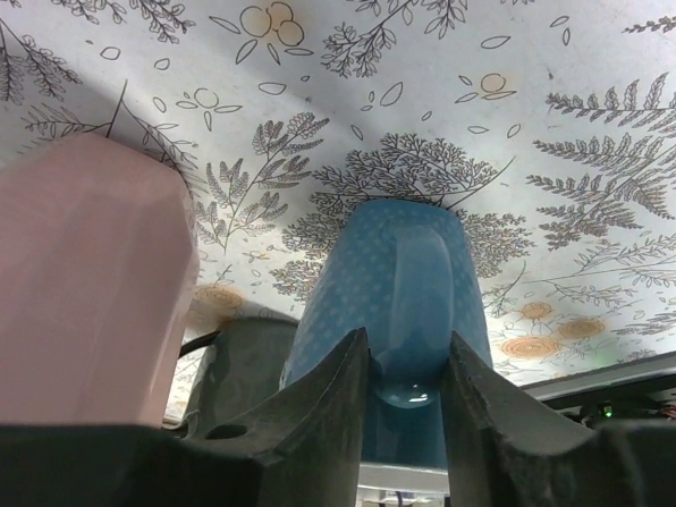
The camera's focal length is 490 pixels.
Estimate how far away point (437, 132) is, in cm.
17.0
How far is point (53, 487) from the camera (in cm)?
3.1
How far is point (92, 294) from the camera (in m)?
0.148
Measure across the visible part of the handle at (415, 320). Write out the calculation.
Real span ≈ 5.7 cm
Endpoints: (400, 406), (432, 229)
Apparent span = sqrt((432 - 400)^2 + (406 - 229)^2) = 180 px
